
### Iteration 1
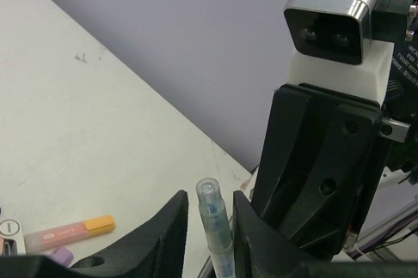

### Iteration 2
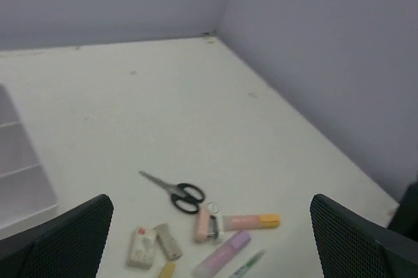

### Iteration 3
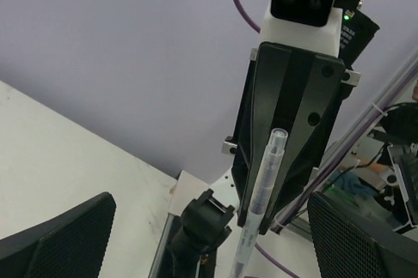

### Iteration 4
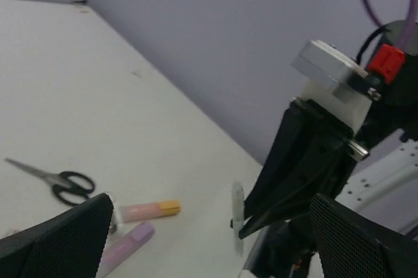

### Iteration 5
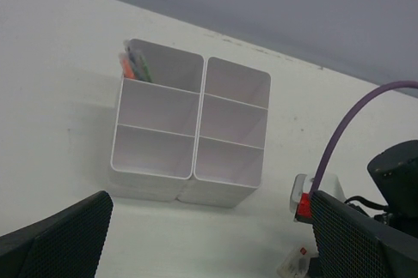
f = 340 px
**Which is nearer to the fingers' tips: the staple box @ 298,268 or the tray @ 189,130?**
tray

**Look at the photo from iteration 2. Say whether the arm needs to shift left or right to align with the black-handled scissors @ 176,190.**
left

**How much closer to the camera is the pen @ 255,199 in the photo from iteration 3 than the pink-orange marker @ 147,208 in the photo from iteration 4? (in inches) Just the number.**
12.7

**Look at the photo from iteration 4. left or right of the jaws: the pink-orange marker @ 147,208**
left

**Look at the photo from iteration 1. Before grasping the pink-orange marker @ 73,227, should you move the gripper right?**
No.

